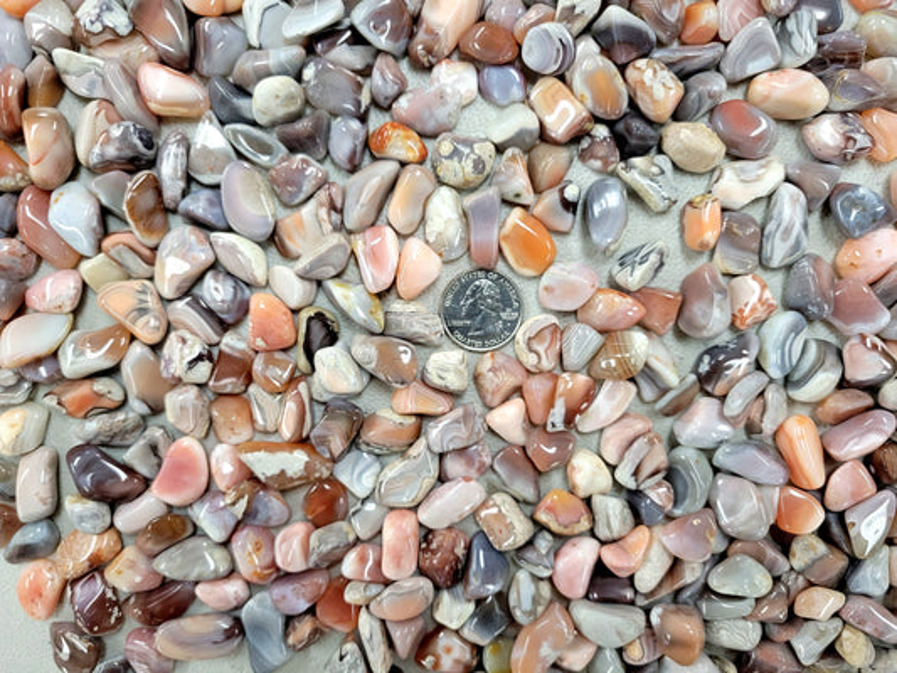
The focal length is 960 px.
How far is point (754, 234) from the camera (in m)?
0.288
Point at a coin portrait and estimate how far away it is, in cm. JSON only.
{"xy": [480, 310], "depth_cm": 29.1}
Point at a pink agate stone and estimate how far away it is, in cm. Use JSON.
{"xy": [182, 473], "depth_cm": 28.7}
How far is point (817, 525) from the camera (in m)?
0.290
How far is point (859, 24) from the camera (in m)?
0.294
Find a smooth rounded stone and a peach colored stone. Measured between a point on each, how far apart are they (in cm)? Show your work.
Smooth rounded stone: pixel (199, 636), depth ≈ 29.3 cm
Peach colored stone: pixel (788, 95), depth ≈ 28.7 cm
Offset in the image plane ≈ 24.2 cm
Depth offset = 29.3 - 28.7 = 0.6 cm
Distance = sqrt(offset in the image plane^2 + depth offset^2) = sqrt(24.2^2 + 0.6^2) = 24.2 cm
